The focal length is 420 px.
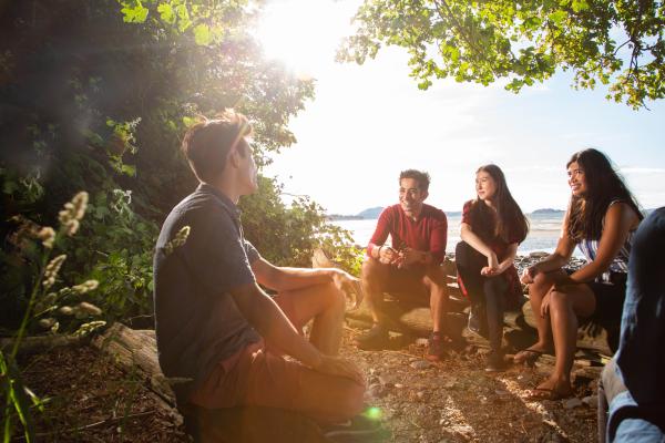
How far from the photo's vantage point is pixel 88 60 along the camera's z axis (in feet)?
16.5

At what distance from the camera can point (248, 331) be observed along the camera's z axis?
6.73 feet

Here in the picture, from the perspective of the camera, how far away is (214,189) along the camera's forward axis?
2170 millimetres

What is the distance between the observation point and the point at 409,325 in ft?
17.1

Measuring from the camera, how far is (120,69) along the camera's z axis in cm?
523

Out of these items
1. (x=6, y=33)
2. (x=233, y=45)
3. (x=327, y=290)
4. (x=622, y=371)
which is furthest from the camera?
(x=233, y=45)

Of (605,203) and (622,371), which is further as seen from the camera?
(605,203)

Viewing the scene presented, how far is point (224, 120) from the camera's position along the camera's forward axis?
231 centimetres

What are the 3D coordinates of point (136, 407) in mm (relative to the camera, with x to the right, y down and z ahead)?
(-1162, 1103, 2482)

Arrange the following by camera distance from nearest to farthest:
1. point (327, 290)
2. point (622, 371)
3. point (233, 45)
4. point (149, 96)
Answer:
point (622, 371) → point (327, 290) → point (149, 96) → point (233, 45)

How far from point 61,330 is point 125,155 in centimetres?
279

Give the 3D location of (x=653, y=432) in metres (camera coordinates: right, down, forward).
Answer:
(0.83, 0.54, 1.08)

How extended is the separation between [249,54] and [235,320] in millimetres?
6049

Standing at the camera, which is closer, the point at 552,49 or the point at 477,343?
the point at 477,343

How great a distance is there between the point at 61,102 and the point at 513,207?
508 centimetres

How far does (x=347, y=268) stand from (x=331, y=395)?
208 inches

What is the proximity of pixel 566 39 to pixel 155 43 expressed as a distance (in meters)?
8.03

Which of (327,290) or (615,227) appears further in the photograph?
(615,227)

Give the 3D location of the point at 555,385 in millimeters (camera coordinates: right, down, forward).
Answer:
(1826, 1345, 3416)

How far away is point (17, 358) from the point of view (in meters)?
2.64

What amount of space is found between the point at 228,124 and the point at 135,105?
3.88 metres

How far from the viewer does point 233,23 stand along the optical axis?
5.63 m

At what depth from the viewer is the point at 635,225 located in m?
3.52
